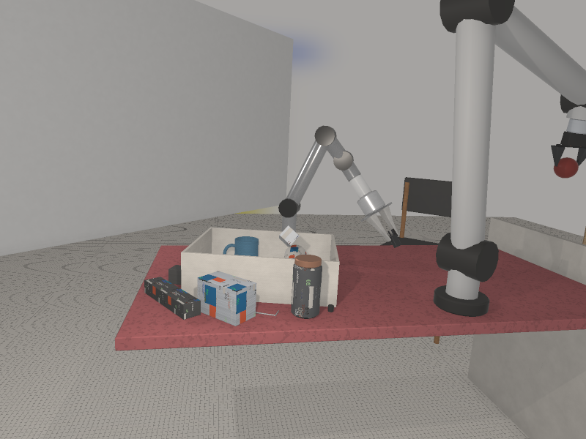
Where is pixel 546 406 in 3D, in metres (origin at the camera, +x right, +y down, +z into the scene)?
(0.905, 0.667, 1.458)

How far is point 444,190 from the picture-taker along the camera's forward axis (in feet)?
8.096

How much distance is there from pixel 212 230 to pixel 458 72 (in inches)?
32.94

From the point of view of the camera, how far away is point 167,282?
1.052 metres

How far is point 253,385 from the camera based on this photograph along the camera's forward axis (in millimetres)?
1771

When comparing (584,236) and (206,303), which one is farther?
(584,236)

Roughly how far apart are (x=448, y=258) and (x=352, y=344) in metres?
1.266

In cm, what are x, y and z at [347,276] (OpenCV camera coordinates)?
(17.0, 17.9, 127.6)

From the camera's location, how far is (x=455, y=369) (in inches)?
78.06

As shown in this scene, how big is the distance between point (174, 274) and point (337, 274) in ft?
1.492

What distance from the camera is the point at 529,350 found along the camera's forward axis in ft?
5.047

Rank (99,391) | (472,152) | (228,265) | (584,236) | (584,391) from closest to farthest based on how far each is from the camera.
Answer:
(472,152) < (228,265) < (584,391) < (99,391) < (584,236)

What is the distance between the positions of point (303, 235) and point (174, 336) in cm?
56.8

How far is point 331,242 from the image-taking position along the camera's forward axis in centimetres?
129.0

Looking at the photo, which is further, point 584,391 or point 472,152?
point 584,391

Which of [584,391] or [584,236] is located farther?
[584,236]

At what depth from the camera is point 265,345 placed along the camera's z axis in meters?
2.116

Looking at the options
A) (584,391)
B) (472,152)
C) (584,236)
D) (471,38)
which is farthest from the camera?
(584,236)

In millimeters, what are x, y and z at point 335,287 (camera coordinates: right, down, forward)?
(106, 173, 1031)

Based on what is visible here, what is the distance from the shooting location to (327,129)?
128.5 centimetres

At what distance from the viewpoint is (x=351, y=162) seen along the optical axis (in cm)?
134.3

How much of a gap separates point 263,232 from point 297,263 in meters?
0.385

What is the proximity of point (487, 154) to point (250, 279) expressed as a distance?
25.29 inches
